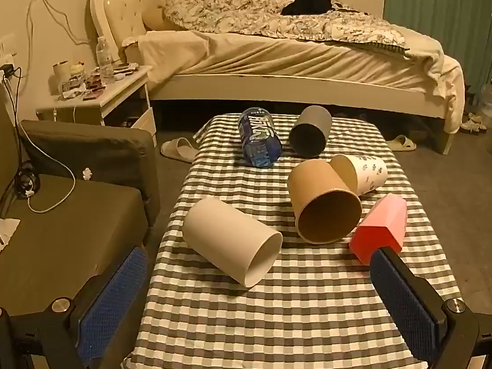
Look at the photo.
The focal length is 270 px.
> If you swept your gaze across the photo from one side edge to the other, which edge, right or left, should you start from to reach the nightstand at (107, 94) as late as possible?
right
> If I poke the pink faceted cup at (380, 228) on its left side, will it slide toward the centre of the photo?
no
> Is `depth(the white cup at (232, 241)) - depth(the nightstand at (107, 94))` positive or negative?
negative
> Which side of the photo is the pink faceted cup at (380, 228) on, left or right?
right
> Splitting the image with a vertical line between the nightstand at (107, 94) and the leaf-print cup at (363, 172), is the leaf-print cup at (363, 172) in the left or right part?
right
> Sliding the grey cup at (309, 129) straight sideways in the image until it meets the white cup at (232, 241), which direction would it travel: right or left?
left
